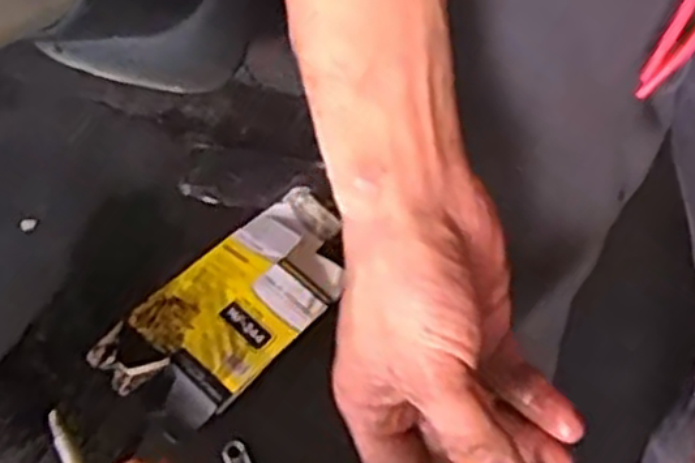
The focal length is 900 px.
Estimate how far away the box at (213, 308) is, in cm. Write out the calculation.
Edge pixels: (118, 394), (321, 203)
True size: about 31.8 cm
Size in pixels = sqrt((321 - 118)^2 + (394 - 203)^2) = 279 px
Distance = focal length * true size / size in pixels = 900 * 31.8 / 279 = 102.6 cm
